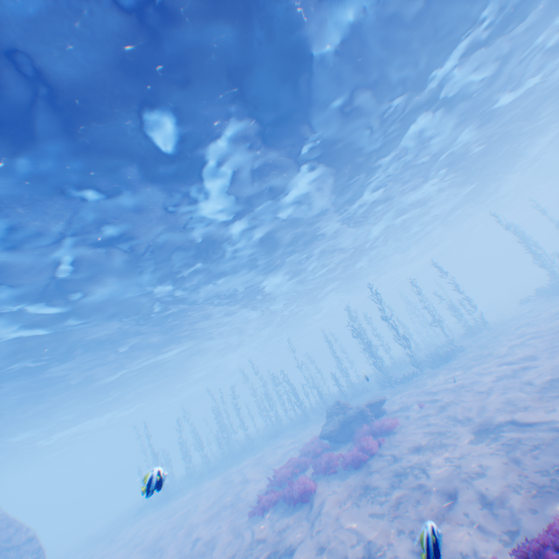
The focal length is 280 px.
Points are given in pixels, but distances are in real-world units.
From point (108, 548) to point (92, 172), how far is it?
26.1 m

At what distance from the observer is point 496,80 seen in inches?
604

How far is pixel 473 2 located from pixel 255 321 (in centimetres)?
3254

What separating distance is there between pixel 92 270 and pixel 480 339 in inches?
1071

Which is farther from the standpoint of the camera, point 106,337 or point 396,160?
point 106,337

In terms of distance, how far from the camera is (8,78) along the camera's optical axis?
20.9 feet

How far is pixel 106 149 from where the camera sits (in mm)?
8766

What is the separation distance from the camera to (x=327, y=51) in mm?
9367

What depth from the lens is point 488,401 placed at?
10.7 m

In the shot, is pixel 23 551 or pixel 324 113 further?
pixel 23 551

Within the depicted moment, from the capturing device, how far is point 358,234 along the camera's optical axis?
86.4 ft

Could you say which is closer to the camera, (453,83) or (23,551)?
(453,83)

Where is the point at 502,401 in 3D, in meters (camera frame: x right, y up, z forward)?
(8.08, -4.41, 10.12)

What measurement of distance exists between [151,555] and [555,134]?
46.4 meters

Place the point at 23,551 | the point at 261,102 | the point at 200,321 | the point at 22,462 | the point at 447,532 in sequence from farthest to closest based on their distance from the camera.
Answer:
the point at 22,462
the point at 200,321
the point at 23,551
the point at 261,102
the point at 447,532

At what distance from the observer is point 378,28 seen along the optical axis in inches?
374

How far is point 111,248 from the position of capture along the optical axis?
1262 centimetres

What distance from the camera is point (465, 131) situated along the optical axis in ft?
61.3

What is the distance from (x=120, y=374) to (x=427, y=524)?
32.0 metres

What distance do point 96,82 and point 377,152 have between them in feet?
45.0

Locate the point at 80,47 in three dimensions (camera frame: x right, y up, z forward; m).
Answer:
(-4.62, 5.39, 6.49)

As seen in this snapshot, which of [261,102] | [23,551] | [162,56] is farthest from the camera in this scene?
[23,551]

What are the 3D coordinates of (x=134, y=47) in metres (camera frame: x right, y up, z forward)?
(-3.61, 5.76, 6.94)
